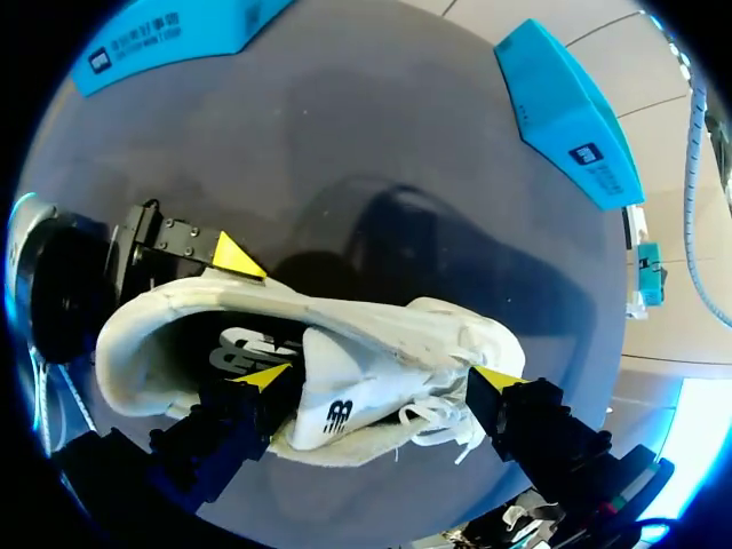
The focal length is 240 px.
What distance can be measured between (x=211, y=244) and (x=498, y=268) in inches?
10.21

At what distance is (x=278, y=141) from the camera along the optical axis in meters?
0.168

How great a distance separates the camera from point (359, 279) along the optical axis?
0.190 meters

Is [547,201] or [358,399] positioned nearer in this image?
[358,399]

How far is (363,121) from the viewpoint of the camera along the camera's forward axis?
193mm

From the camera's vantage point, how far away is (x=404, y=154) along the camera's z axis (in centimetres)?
20.6

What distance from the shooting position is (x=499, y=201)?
24.6cm

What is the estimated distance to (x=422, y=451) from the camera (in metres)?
0.207

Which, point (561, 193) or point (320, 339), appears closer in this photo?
point (320, 339)

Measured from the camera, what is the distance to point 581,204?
1.108ft

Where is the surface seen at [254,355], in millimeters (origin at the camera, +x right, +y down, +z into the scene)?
(-76, 44, 124)

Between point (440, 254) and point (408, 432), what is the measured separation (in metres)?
0.158

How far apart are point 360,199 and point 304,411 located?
164mm

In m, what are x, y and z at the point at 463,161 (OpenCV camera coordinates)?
(0.090, -0.132, 0.231)

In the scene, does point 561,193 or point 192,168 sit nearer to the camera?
point 192,168

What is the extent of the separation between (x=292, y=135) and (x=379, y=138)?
0.264ft

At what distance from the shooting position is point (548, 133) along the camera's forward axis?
23.9 cm

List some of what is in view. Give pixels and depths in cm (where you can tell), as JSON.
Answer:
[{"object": "shoe", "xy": [378, 332]}, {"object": "tongue", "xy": [326, 400], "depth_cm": 7.6}, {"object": "insole", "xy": [246, 349], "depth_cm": 12.2}]
